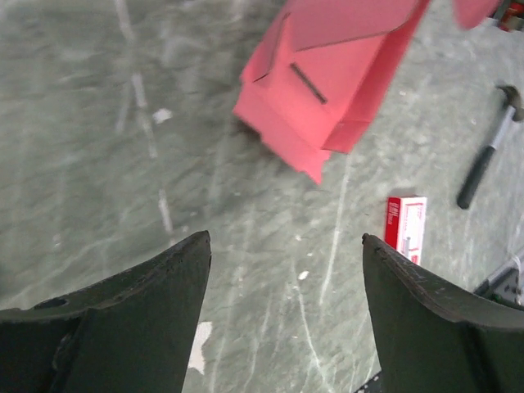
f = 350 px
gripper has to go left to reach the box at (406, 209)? no
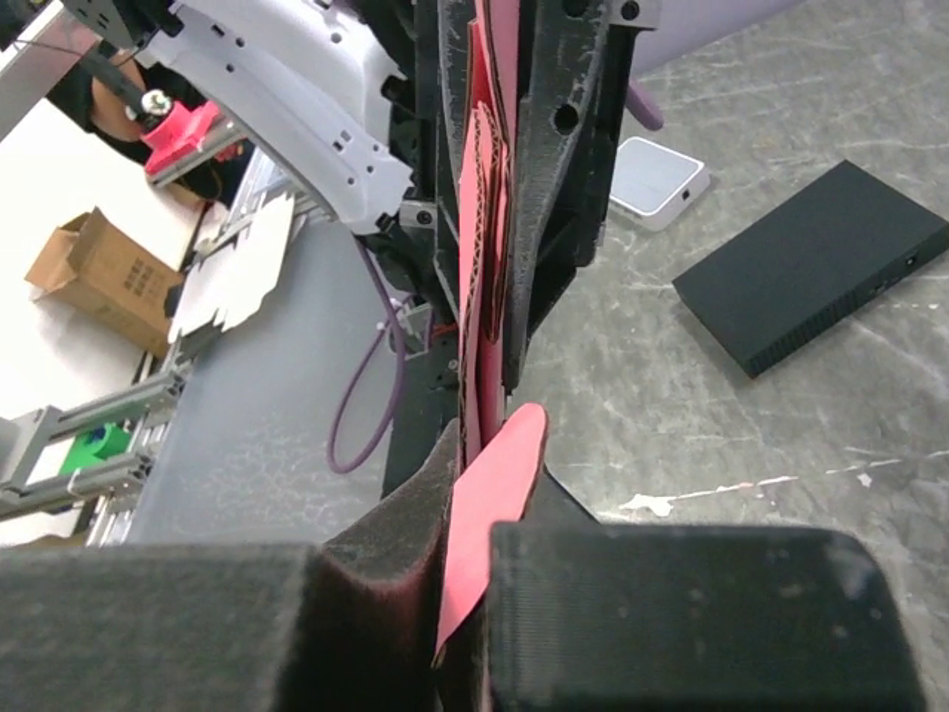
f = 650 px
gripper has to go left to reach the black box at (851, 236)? no
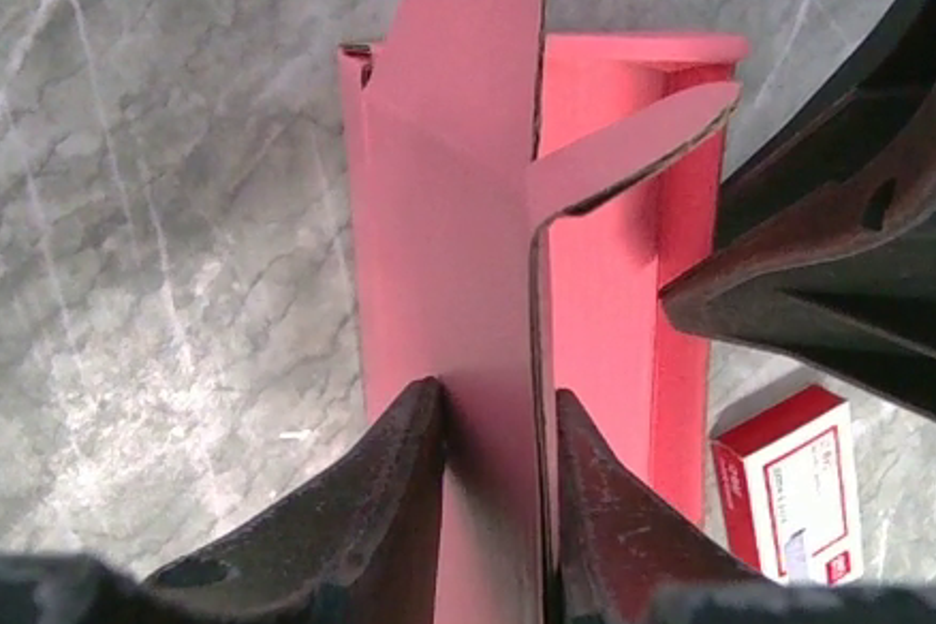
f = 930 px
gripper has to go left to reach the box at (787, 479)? no
